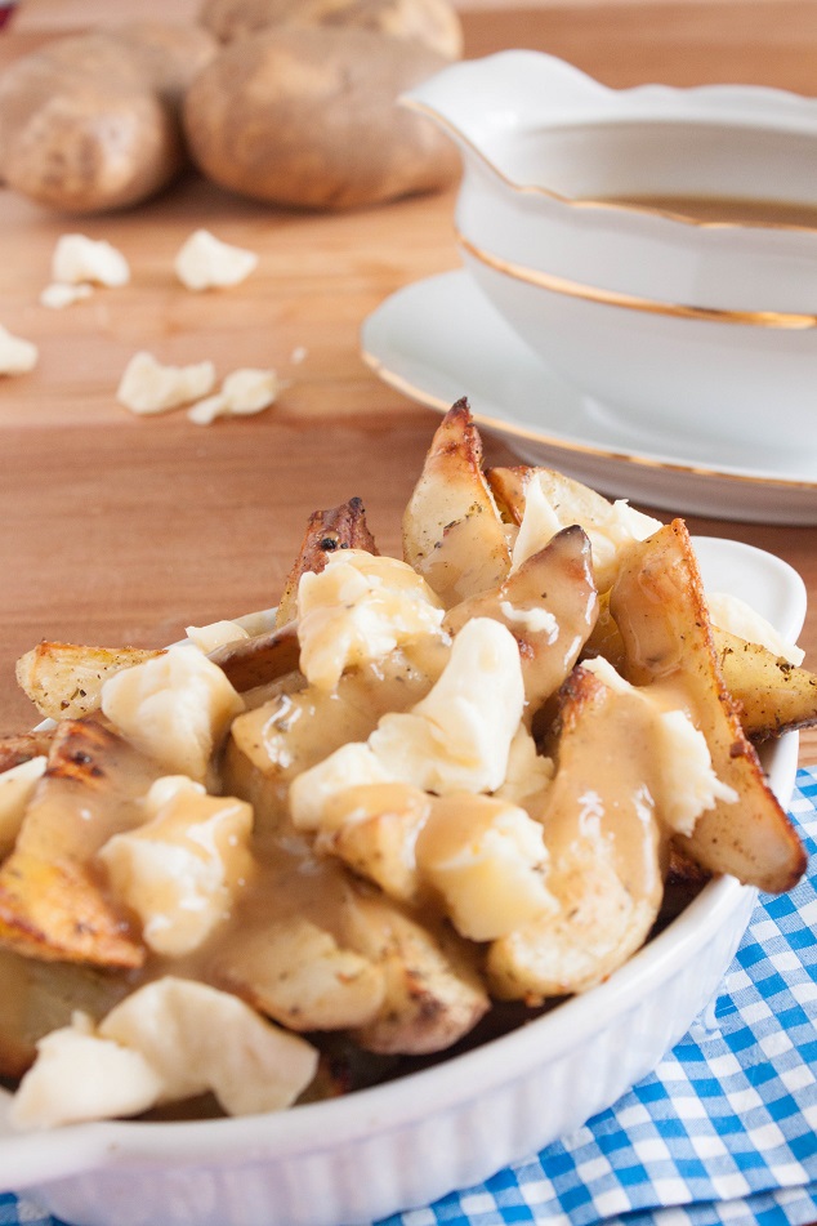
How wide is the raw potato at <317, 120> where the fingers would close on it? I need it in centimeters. approx. 8.1 cm
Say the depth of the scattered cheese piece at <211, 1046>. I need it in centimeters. approx. 39.2 cm
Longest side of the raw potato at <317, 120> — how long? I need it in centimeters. approx. 12.4 cm
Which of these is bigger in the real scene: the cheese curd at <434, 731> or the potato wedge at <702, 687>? the potato wedge
